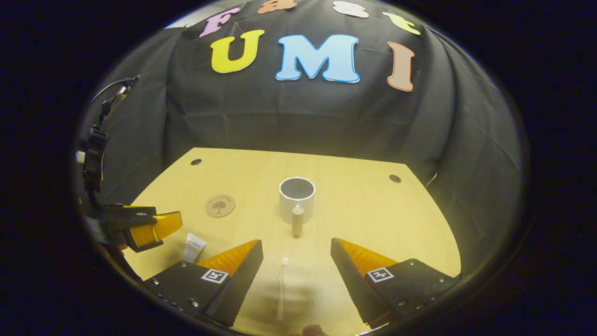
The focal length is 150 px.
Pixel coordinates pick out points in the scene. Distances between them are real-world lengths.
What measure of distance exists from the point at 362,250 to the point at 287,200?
20.8 centimetres

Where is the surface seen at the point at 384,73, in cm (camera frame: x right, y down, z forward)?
(36.5, -48.4, 42.8)

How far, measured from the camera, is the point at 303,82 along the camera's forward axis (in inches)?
20.96

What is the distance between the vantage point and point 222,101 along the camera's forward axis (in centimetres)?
60.9

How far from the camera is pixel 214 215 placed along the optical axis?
329 millimetres

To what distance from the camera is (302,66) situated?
49.1cm

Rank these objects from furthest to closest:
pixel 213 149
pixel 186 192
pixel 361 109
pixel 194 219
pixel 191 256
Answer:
pixel 213 149
pixel 361 109
pixel 186 192
pixel 194 219
pixel 191 256

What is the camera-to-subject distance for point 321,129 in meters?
0.635

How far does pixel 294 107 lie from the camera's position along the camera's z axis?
598mm

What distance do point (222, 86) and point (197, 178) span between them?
52.4 cm

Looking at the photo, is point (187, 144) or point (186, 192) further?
point (187, 144)

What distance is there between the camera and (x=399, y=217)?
350mm

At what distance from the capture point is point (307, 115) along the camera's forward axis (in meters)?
0.609

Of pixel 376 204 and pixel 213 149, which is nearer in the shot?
pixel 376 204

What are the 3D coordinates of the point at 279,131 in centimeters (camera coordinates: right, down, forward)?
(-9.5, -21.4, 66.9)

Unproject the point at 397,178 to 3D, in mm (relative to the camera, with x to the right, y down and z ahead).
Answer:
(396, 32, 518)

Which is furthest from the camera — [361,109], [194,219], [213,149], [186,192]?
[213,149]

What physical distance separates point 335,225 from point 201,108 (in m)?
0.870

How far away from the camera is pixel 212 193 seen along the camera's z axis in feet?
1.318

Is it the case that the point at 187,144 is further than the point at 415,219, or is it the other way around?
the point at 187,144

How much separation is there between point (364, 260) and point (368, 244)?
9.80 inches

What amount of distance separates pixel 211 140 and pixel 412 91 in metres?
1.080

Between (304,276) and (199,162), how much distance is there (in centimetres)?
62.3
